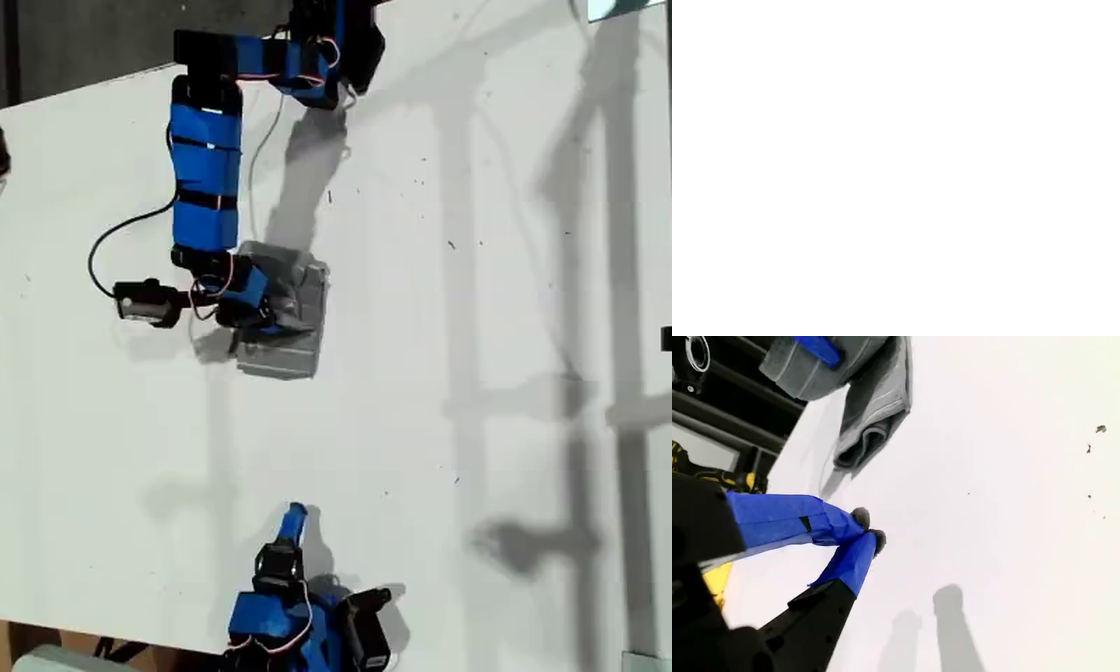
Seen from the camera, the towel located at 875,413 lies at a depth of 31.5 centimetres.
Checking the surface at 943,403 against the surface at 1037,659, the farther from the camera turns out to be the surface at 943,403.
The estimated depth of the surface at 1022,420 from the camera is 16.4 centimetres.
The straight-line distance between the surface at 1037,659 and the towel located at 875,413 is 25.9 centimetres.
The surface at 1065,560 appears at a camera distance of 11.7 centimetres.
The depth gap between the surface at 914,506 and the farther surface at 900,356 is 10.6 centimetres.
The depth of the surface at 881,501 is 27.5 centimetres.
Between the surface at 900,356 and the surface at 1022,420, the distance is 21.1 centimetres.
